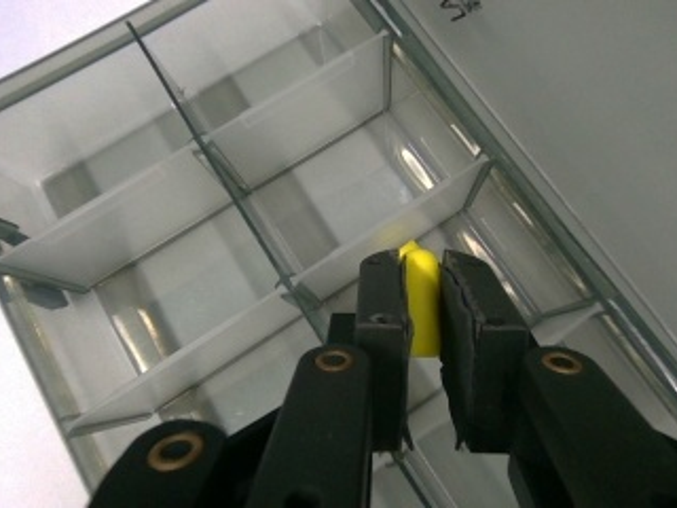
Between the surface at (x=45, y=288) and the surface at (x=140, y=149), how far is it?
a) 1.1 in
b) 2.4 in
c) 5.1 in
Answer:
b
Estimate how far from the lens the surface at (x=383, y=142) is.
a) 10.2 in
b) 6.6 in
c) 15.6 in
Answer:
b
How far is the surface at (x=487, y=214) located from the surface at (x=149, y=132)?
a) 5.1 in
b) 3.2 in
Answer:
a
what's the real distance the surface at (x=354, y=155) to the surface at (x=487, y=104)
a) 2.1 in
b) 0.5 in
c) 1.0 in
d) 0.2 in
Answer:
a
Report the depth value at the surface at (x=149, y=132).
a) 7.0 in
b) 4.7 in
Answer:
a
How far is the surface at (x=354, y=155) from where the picture was taken?
a) 3.8 in
b) 6.6 in
c) 2.1 in
Answer:
b
Would the surface at (x=140, y=149) be farther from the viewpoint than the surface at (x=45, y=288)?
a) No
b) Yes
Answer:
b
